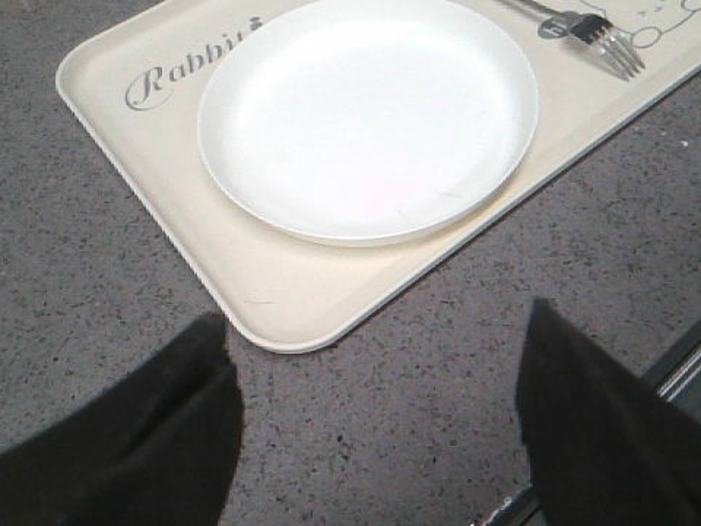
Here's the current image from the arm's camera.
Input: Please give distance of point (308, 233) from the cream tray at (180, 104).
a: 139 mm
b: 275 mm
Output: a
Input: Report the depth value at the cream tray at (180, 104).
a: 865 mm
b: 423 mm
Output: b
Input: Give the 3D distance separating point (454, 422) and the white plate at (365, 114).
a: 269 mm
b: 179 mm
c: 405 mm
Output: b
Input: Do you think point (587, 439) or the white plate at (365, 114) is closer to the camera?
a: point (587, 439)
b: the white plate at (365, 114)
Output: a
